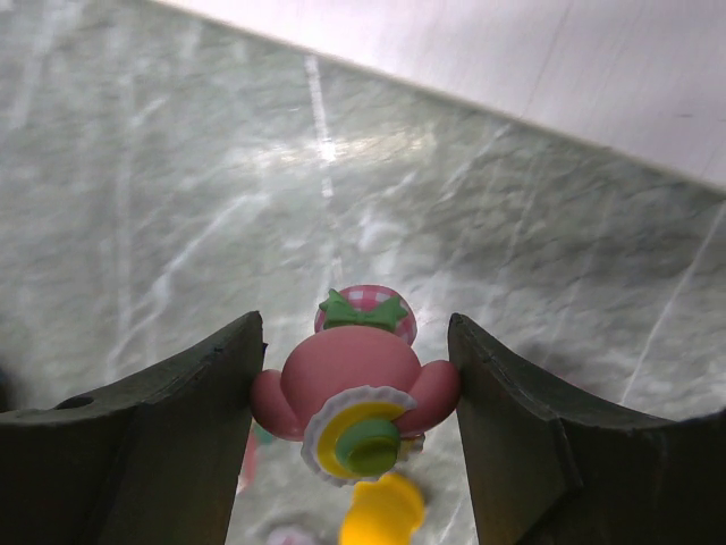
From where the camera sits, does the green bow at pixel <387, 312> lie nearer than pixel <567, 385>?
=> no
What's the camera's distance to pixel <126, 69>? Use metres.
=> approx. 0.239m
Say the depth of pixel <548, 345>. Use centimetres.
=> approx. 21.7cm
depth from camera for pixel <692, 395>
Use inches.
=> approx. 8.1in
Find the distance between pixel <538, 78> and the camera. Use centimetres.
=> approx. 13.4cm
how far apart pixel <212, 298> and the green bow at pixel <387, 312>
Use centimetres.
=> approx. 13.8cm
